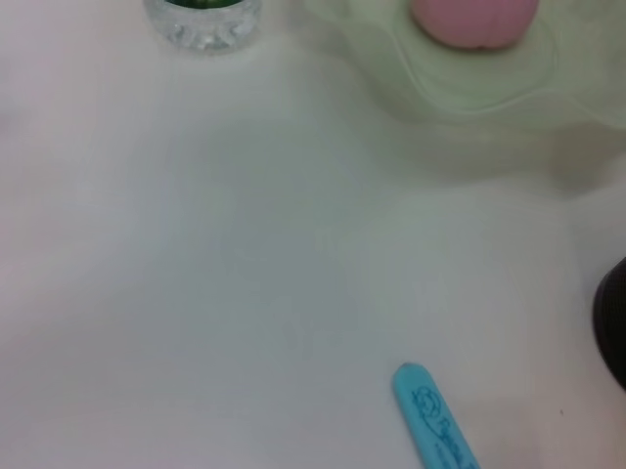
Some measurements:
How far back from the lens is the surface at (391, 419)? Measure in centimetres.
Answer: The surface at (391, 419) appears at a camera distance of 21.2 centimetres.
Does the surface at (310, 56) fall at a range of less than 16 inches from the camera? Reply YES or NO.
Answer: YES
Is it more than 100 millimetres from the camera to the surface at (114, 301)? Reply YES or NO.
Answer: YES
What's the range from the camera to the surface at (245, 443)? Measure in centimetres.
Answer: The depth of the surface at (245, 443) is 20.3 centimetres.
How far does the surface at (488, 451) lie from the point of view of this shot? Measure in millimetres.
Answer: Relative to the camera, the surface at (488, 451) sits at a depth of 210 millimetres.
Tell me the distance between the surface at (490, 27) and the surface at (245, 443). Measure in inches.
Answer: Going straight from the surface at (490, 27) to the surface at (245, 443) covers 8.8 inches.
